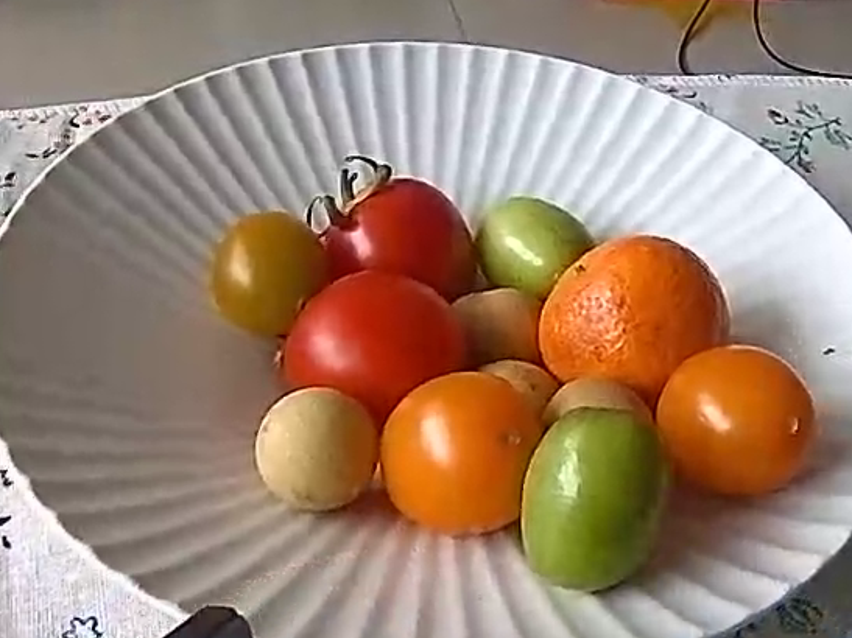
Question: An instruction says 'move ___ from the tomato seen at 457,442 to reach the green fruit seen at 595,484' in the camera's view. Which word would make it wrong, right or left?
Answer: left

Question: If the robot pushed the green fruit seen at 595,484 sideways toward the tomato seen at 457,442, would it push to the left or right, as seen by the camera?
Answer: left

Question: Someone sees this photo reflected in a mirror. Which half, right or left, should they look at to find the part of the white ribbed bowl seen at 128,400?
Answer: right

